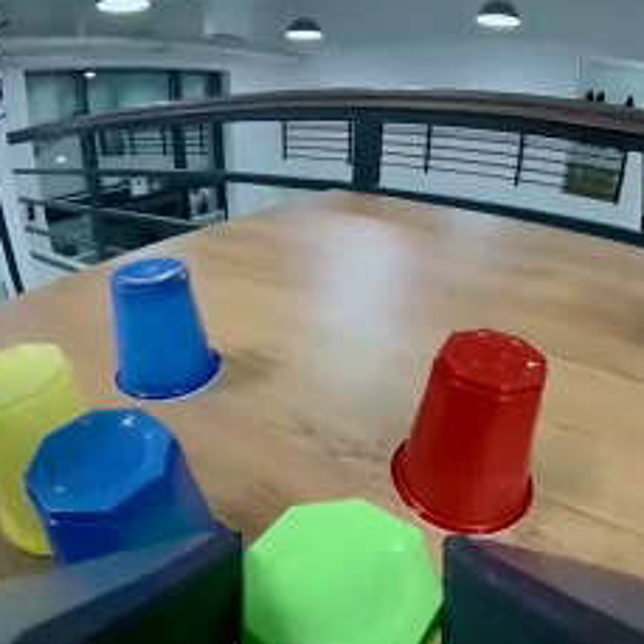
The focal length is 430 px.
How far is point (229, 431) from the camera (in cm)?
24.2
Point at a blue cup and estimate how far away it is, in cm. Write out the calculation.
Position in the image: (164, 355)
Endpoints: (159, 260), (169, 397)
Apparent size = sqrt((169 - 159)^2 + (397 - 260)^2) = 137 px
True size: about 8.7 cm
Distance = focal length * true size / apparent size = 430 * 8.7 / 137 = 27.3 cm
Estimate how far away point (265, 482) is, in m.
0.210
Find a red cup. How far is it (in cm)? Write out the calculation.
Position in the image: (465, 462)
Endpoints: (418, 412), (530, 449)
Apparent size = sqrt((530 - 418)^2 + (449 - 412)^2) = 118 px
True size: about 5.1 cm
Distance = focal length * true size / apparent size = 430 * 5.1 / 118 = 18.6 cm
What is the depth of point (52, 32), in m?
3.580
